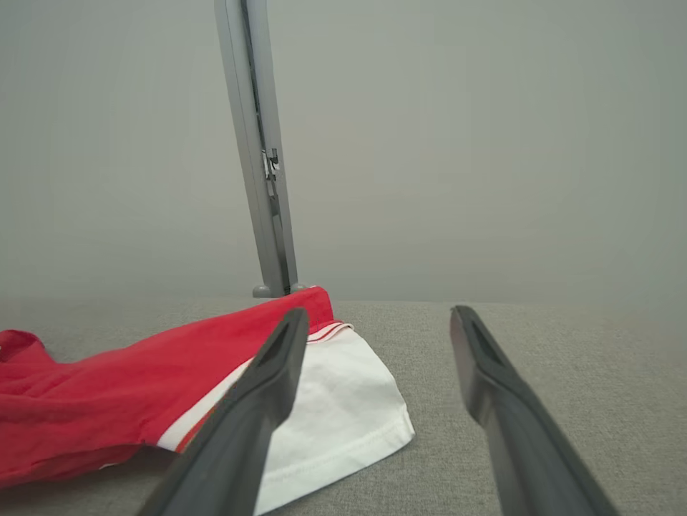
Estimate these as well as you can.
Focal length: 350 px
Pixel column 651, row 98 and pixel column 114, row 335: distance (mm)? 774 millimeters
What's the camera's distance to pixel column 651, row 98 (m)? 0.499 meters
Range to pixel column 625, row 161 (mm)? 538 millimeters
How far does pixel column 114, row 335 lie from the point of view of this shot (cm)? 36.1 centimeters
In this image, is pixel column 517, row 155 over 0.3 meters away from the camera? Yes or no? yes
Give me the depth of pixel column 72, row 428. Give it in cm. 18.1 centimeters
